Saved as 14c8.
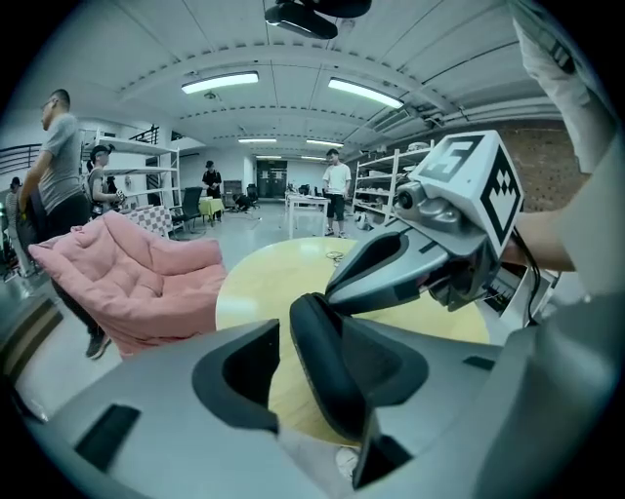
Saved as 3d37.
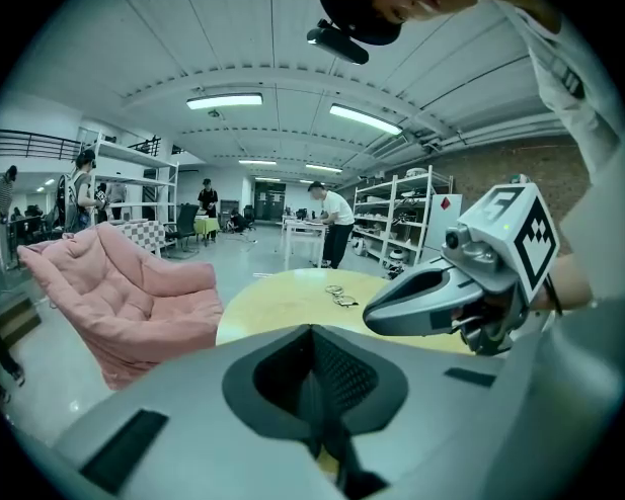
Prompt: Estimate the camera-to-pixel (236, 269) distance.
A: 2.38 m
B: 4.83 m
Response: A

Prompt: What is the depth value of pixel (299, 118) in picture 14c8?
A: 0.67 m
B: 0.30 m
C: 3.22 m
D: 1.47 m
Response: C

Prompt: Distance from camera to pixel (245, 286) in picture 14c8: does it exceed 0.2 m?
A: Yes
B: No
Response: A

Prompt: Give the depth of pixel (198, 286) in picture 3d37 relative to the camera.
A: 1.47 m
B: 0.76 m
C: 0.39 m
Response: B

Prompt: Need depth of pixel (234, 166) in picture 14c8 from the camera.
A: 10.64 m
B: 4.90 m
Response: B

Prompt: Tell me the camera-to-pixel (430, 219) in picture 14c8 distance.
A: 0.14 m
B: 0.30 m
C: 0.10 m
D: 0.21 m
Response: C

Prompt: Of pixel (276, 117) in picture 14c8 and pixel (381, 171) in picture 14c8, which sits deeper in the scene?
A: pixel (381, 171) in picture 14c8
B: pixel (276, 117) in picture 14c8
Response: A

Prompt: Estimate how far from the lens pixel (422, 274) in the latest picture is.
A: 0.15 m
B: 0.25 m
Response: A

